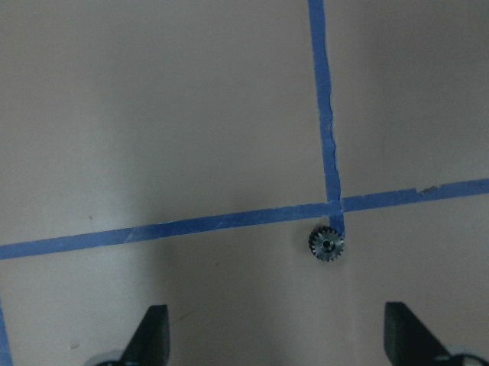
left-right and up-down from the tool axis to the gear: Right by 3.8 cm / up by 1.3 cm.
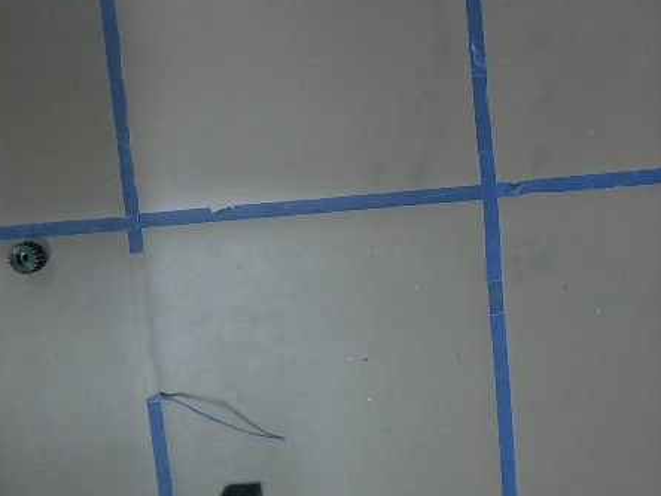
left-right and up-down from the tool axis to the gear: Left by 28.4 cm / up by 1.5 cm.
